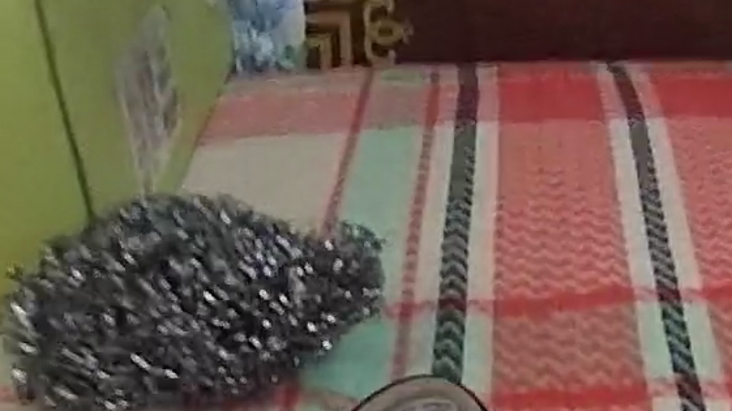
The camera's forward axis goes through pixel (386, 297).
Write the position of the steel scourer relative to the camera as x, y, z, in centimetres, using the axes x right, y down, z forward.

-4.1, 1.3, 18.0

